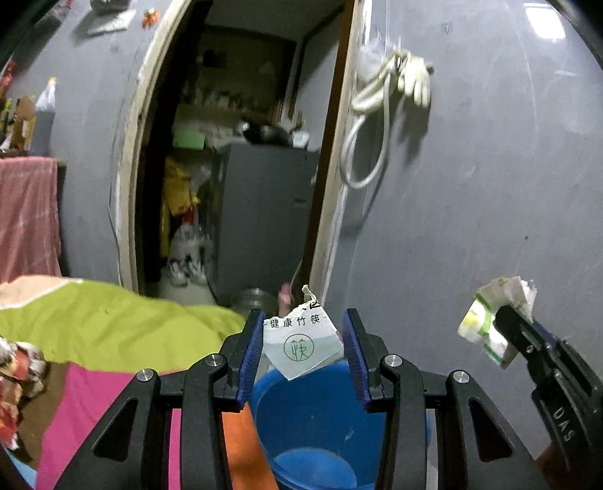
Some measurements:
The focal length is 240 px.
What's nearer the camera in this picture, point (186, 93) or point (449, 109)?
point (449, 109)
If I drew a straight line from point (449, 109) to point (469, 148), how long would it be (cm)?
~14.7 cm
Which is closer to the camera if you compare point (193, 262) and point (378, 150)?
point (378, 150)
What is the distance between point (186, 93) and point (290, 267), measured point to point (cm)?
~161.0 cm
